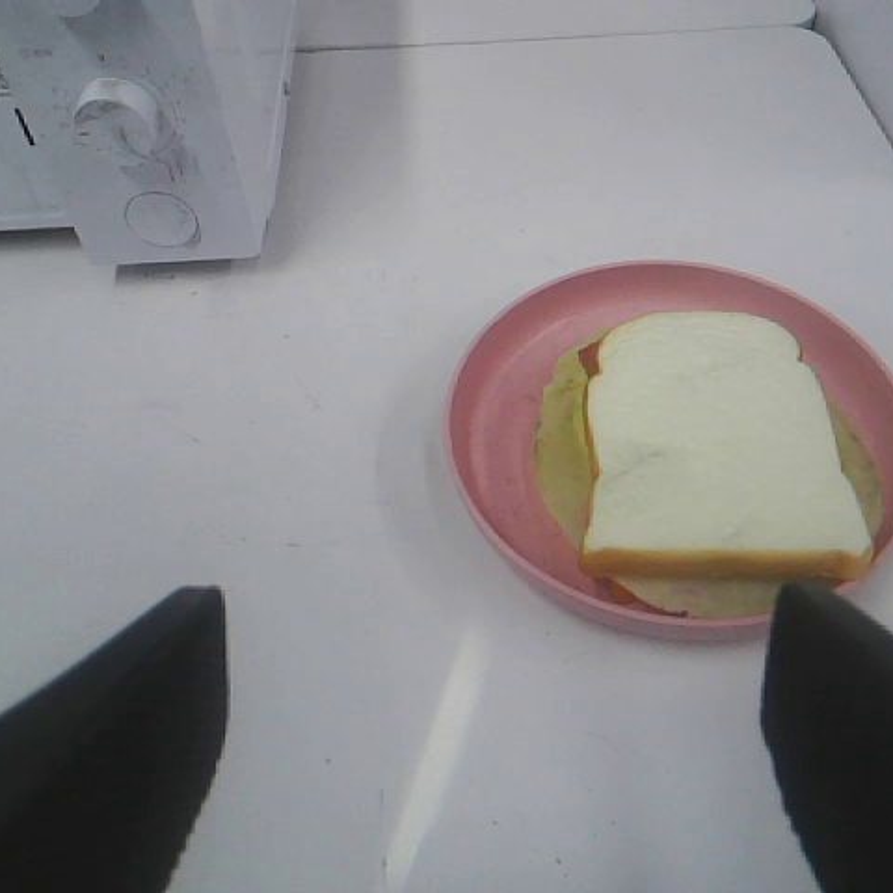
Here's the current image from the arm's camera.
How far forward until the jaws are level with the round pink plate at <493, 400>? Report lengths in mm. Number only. 323
